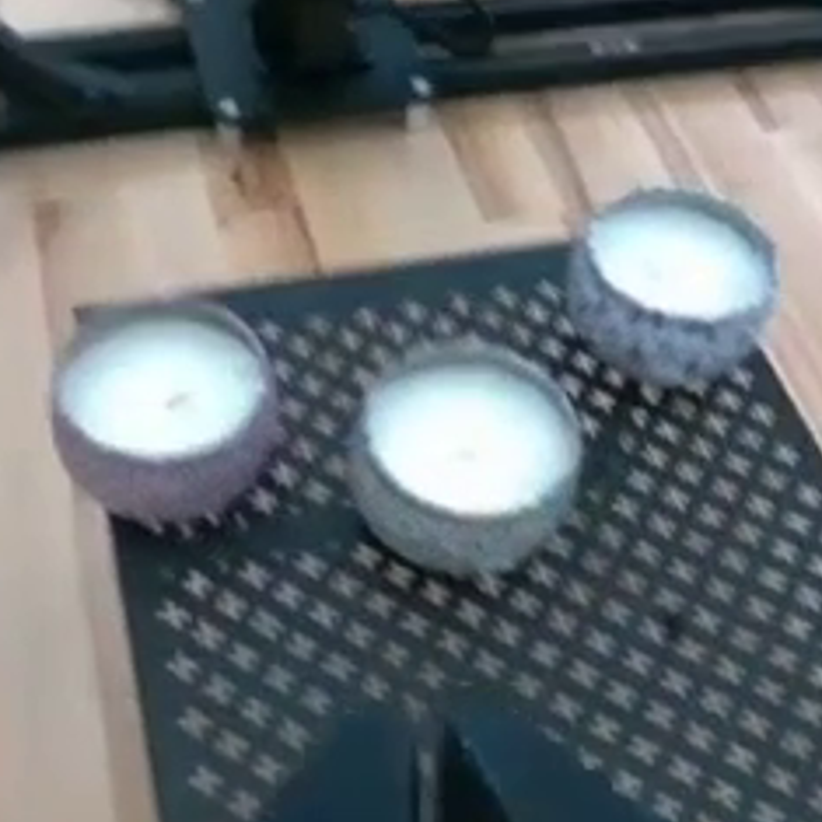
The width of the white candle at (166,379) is 5.7 cm.
